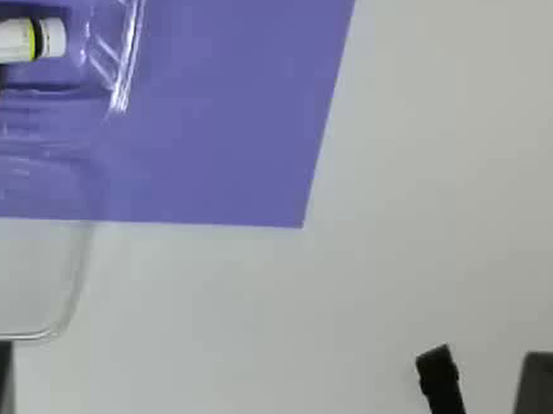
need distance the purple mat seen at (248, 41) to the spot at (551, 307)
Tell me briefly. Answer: Around 342 mm, point to point.
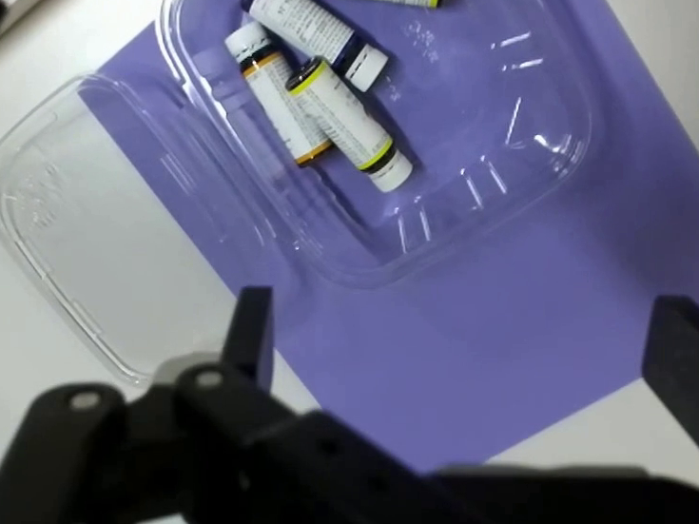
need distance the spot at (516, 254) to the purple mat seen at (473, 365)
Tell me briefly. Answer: Around 74 mm, point to point.
